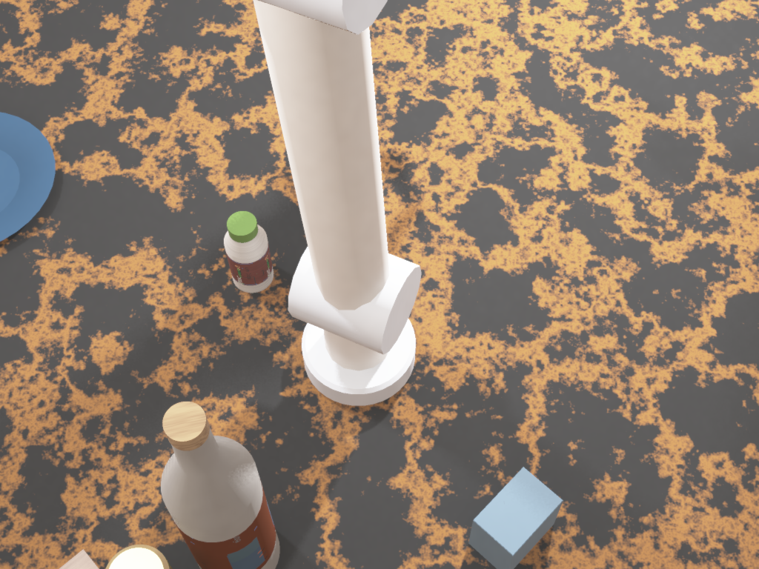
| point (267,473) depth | 1026 mm |
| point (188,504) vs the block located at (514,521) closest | point (188,504) |
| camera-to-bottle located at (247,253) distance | 1069 mm |
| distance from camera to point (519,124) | 1246 mm |
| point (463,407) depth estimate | 1059 mm |
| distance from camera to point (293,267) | 1148 mm |
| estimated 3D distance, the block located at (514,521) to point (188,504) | 298 mm |
